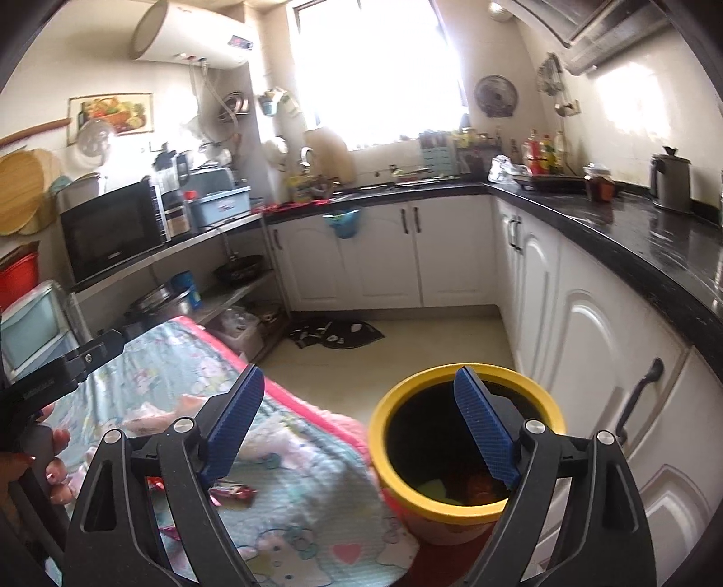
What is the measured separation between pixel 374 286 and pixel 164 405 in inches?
50.74

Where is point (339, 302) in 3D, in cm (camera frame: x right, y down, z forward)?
(-11.9, 3.5, 167.3)

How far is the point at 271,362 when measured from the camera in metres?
1.47

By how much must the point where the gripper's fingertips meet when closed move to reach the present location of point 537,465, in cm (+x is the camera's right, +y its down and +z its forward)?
(4.5, 0.8, -7.8)

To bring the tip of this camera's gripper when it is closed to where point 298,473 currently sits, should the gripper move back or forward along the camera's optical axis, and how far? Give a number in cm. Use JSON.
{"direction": "forward", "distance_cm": 12.4}

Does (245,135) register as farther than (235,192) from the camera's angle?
Yes

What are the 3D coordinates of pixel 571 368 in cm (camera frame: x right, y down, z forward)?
(40.0, 13.6, 39.7)

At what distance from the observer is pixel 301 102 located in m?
1.70

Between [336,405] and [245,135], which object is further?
[245,135]

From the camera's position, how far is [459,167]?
156.8 centimetres

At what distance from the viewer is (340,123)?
1773 millimetres

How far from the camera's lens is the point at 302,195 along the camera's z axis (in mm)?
1881

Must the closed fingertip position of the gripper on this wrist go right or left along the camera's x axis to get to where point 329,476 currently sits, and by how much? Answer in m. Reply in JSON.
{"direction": "left", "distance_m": 0.032}

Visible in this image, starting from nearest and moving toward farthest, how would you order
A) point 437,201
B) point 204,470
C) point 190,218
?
point 204,470, point 190,218, point 437,201

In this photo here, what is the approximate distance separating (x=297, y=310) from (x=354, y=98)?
5.275 ft

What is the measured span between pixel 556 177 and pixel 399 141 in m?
1.27

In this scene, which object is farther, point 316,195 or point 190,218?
point 316,195

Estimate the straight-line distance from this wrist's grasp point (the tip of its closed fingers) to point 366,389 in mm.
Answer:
1102

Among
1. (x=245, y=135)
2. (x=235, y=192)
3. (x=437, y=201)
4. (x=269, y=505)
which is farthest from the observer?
(x=245, y=135)

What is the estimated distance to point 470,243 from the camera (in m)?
1.29

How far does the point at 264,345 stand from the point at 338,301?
0.51 metres

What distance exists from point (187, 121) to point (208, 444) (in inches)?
78.99

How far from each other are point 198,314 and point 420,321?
1203 millimetres

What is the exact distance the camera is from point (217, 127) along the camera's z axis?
1.48 meters

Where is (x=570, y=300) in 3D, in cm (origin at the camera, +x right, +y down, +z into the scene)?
(40.0, 0.8, 41.6)

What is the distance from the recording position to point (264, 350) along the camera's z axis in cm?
149.1

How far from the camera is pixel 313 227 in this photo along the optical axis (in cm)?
149.4
